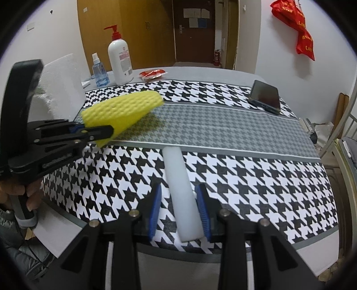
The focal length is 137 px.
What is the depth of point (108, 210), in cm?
12.6
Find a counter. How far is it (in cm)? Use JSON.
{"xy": [223, 125], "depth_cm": 20.5}
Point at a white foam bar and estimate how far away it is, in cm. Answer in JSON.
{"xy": [178, 178], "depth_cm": 13.2}
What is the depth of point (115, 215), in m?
0.12
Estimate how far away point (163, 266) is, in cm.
8.9
